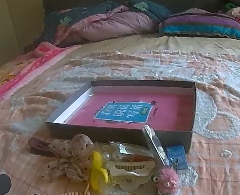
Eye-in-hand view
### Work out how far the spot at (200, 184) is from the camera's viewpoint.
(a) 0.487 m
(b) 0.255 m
b

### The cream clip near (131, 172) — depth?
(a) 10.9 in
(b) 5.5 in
a

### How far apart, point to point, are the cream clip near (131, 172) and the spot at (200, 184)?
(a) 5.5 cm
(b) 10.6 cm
b

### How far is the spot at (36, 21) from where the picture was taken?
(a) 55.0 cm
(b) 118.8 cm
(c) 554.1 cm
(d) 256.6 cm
d

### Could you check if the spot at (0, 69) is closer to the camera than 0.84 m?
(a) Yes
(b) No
b

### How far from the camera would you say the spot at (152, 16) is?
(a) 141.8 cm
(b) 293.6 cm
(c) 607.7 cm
a

